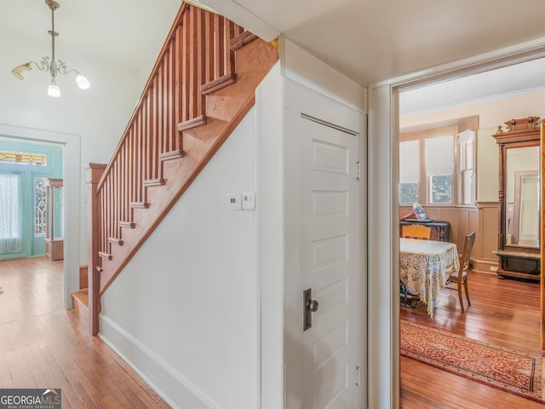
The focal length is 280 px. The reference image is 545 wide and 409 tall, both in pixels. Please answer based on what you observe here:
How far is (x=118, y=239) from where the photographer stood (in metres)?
2.48

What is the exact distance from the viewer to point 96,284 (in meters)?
2.94

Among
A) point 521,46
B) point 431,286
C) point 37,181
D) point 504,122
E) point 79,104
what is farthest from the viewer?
point 37,181

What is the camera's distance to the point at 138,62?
4176mm

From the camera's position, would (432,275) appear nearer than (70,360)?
No

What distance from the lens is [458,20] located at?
40.6 inches

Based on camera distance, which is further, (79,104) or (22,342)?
(79,104)

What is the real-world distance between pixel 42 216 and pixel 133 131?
22.9 feet

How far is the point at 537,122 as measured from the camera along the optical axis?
4156mm

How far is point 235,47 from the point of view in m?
1.42

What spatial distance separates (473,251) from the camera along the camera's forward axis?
5.23m

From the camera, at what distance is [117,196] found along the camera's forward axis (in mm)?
2572

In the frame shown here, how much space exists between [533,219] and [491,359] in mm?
3003

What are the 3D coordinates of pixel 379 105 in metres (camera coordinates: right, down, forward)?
(0.62, -0.57, 1.64)

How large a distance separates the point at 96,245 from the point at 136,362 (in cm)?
131

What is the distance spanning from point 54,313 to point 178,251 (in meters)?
2.76

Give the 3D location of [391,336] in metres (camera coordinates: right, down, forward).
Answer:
(0.68, 0.76, 1.62)

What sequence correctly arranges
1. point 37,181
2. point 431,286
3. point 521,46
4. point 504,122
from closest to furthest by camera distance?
1. point 521,46
2. point 431,286
3. point 504,122
4. point 37,181

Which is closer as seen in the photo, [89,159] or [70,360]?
[70,360]

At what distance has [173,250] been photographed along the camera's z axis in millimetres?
1929

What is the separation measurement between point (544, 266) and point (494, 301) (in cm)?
151

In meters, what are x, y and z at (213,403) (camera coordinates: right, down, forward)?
(-0.34, 1.14, 1.62)

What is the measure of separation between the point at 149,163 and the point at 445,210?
5811mm
